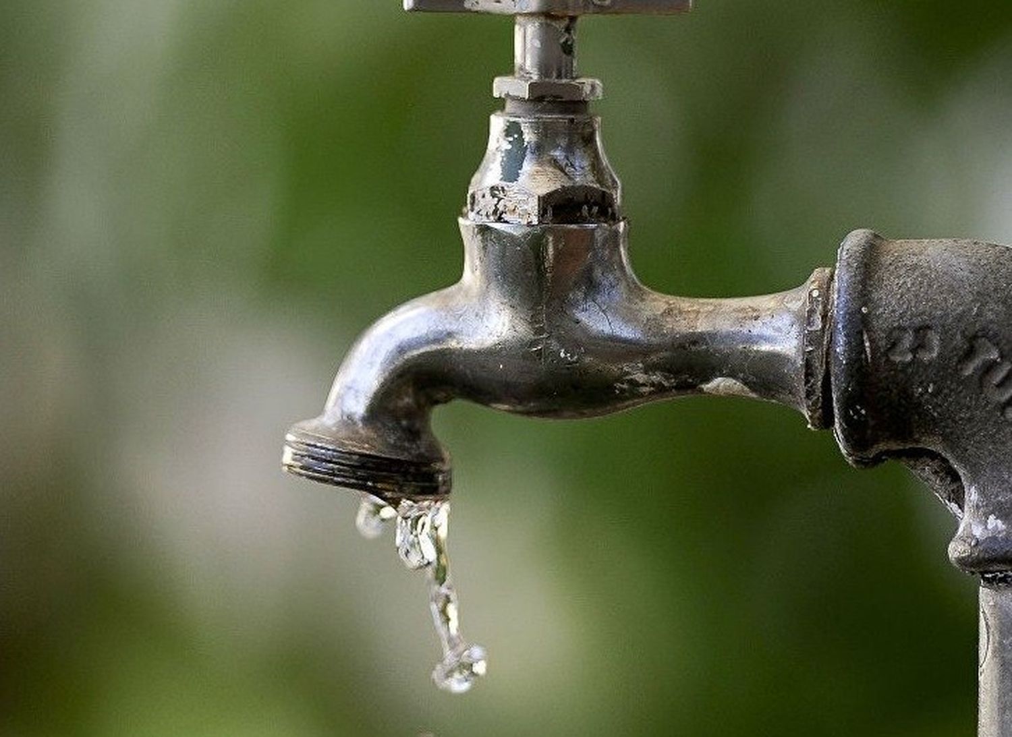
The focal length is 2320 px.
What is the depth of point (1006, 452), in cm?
33.6
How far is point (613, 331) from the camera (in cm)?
35.7
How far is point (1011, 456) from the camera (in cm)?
33.6
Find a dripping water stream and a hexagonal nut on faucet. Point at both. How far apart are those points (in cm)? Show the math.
Dripping water stream: at (442, 591), depth ≈ 39.8 cm
Hexagonal nut on faucet: at (544, 172), depth ≈ 35.3 cm
Offset in the image plane ≈ 7.0 cm
Depth offset = 39.8 − 35.3 = 4.5 cm
Total distance = √(offset in the image plane² + depth offset²) = √(7.0² + 4.5²) = 8.3 cm
